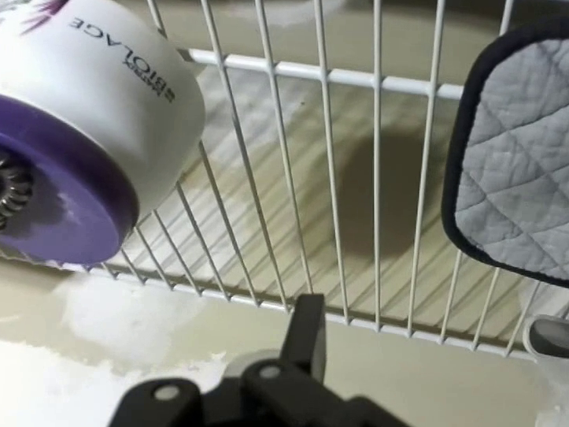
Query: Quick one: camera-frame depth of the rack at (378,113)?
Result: Approximately 27.0 centimetres
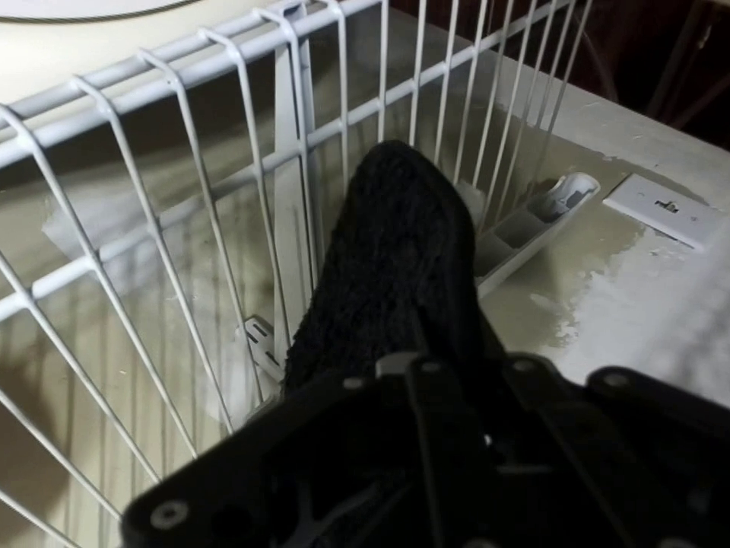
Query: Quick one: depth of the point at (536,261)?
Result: Approximately 62.2 centimetres
